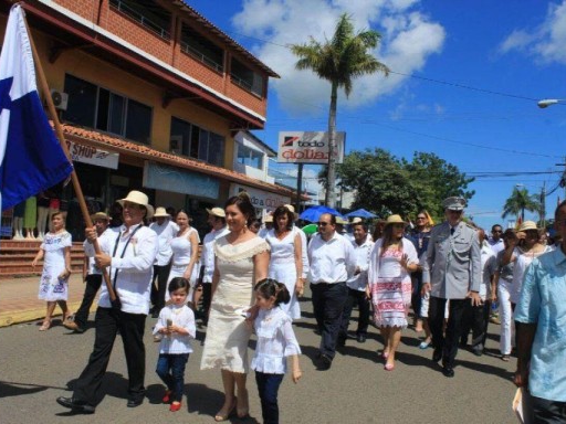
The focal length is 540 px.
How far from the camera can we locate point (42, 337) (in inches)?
277

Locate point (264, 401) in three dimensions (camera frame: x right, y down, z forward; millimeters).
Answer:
(-139, 1447, 4105)

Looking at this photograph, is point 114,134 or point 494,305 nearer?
point 494,305

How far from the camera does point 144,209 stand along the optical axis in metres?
4.99

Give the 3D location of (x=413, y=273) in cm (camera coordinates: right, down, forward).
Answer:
(225, 106, 926)

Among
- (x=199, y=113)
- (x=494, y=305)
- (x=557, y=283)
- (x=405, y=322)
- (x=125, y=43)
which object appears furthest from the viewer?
(x=199, y=113)

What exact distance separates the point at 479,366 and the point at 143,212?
15.6ft

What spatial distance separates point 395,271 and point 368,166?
102 ft

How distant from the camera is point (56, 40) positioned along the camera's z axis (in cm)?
1325

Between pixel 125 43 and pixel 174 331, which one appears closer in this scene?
pixel 174 331

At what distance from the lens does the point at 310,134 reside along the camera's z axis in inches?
1037

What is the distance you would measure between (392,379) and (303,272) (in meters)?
1.74

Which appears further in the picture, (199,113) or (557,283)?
(199,113)

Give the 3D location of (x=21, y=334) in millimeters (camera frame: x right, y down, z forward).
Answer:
(-3482, 1627, 7157)

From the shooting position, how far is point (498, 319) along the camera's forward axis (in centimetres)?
1099

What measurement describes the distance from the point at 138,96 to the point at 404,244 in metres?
12.0

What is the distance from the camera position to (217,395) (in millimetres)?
5120

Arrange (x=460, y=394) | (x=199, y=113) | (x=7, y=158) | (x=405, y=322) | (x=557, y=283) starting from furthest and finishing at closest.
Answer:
(x=199, y=113)
(x=405, y=322)
(x=460, y=394)
(x=7, y=158)
(x=557, y=283)

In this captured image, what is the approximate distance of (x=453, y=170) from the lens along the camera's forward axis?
59.3m

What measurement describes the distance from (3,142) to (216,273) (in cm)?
200

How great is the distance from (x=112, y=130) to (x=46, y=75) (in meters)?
2.83

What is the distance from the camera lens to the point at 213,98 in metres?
19.0

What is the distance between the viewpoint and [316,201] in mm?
48725
